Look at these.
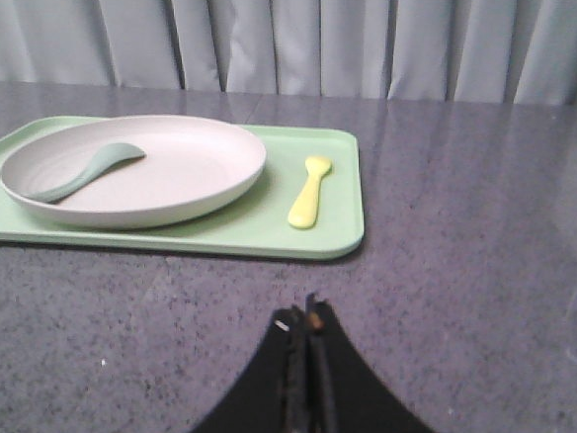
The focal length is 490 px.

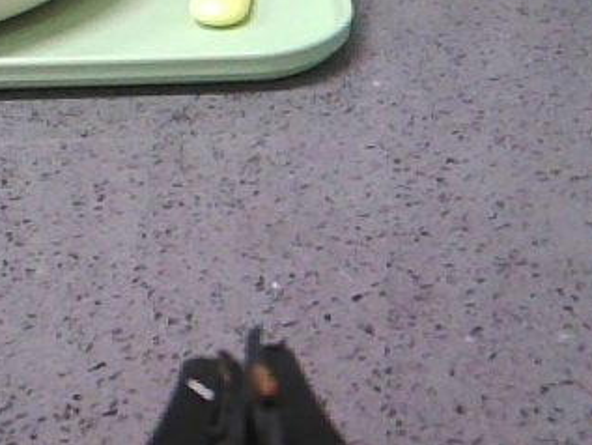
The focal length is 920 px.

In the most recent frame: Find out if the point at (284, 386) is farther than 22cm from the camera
No
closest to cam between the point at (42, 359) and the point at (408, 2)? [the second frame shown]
The point at (42, 359)
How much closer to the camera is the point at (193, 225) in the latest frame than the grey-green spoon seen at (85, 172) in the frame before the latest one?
20.6cm
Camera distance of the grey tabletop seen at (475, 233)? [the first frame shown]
38.1cm
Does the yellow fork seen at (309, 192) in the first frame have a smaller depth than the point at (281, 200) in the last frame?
No
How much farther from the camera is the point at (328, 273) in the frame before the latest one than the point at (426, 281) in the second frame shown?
11.0cm
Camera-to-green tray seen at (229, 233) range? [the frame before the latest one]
37.3cm
